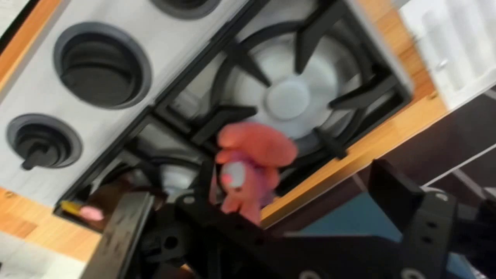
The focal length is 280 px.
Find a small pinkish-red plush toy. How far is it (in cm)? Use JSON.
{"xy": [259, 150], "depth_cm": 19.6}
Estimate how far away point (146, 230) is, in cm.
9.8
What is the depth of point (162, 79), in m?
0.189
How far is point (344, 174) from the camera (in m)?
0.284
